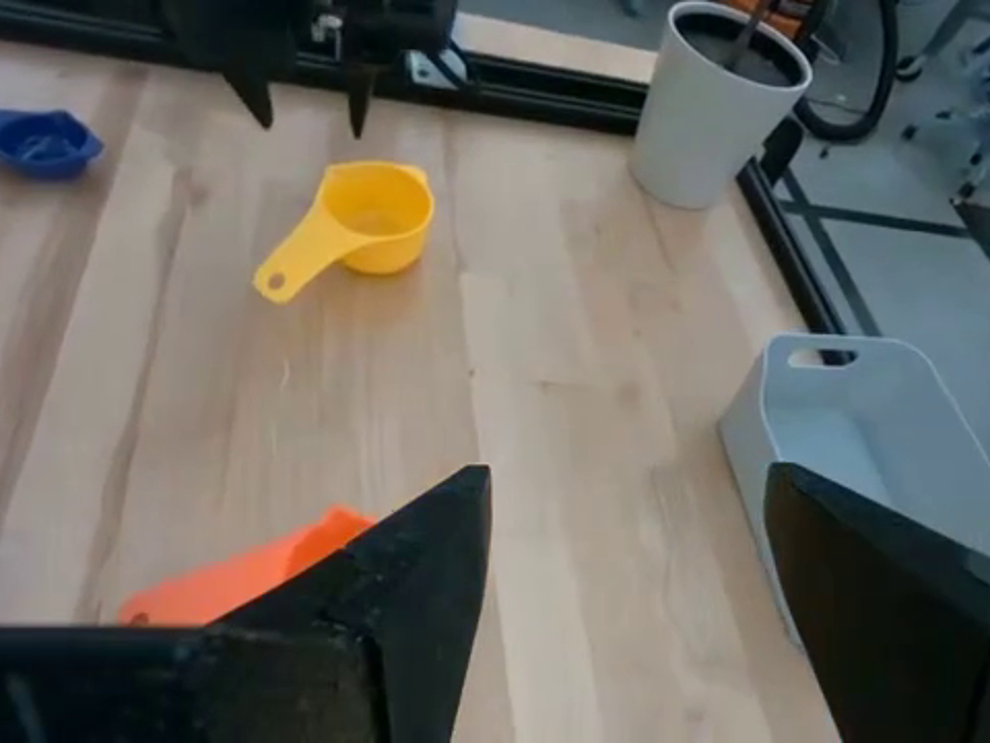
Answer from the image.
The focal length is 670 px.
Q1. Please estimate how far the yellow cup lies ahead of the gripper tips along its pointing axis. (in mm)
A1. 396mm

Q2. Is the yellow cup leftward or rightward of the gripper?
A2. left

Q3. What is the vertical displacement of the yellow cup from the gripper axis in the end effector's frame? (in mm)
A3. up 1mm

